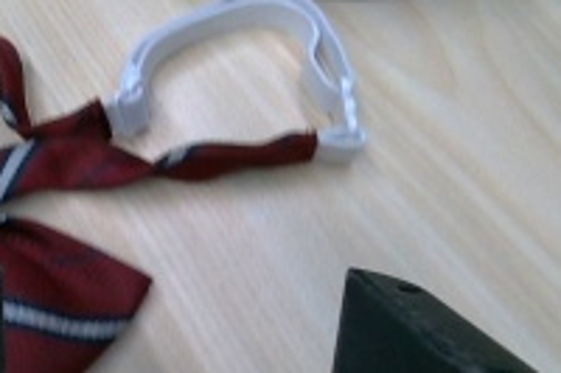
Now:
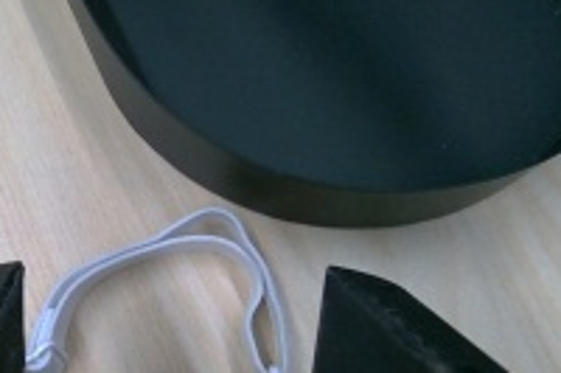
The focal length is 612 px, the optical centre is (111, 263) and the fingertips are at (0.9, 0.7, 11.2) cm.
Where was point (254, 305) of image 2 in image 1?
[313, 44]
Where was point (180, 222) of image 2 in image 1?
out of view
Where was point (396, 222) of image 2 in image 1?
out of view
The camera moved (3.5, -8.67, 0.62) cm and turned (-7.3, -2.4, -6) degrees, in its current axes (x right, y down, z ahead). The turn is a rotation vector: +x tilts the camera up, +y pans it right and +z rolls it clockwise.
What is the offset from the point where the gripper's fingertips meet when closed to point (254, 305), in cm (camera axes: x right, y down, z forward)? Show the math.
Match in image 1: (313, 44)
Lens distortion: small
Without the rotation = (313, 44) rotated by (7.3, 2.4, 6) degrees = (382, -27)
Shift in y = -27 - 305 = -332 px
Pixels from centre = -27 - 263 = -290 px
Depth = (focal length · move down - pixels from centre · move ahead) / shift = (612 · (-8.67) - (-290) · 0.62) / (-332) = (-5306.04 - (-179.8)) / (-332) = -5126.24 / (-332) = 15.4 cm
Right of the camera = (x - centre x) · depth / focal length = (254 - 111) · 15.4 / 612 = 3.6 cm
Down from the camera = (y - centre y) · depth / focal length = (305 - 263) · 15.4 / 612 = 1.1 cm
From the fingertips = (right, down, depth) - fingertips = (3.6, 1.1, 15.4) - (0.9, 0.7, 11.2) = (2.7, 0.4, 4.2) cm
Between the fingers? no
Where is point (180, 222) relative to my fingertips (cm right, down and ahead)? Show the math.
Match in image 1: out of view, so can't triangulate
Depth ≈ 16.0 cm
Right of the camera = (x - centre x) · depth / focal length = (180 - 111) · 16.0 / 612 = 1.8 cm
Down from the camera = (y - centre y) · depth / focal length = (222 - 263) · 16.0 / 612 = -1.1 cm
From the fingertips = (right, down, depth) - fingertips = (1.8, -1.1, 16.0) - (0.9, 0.7, 11.2) = (0.9, -1.8, 4.8) cm
Between the fingers? no
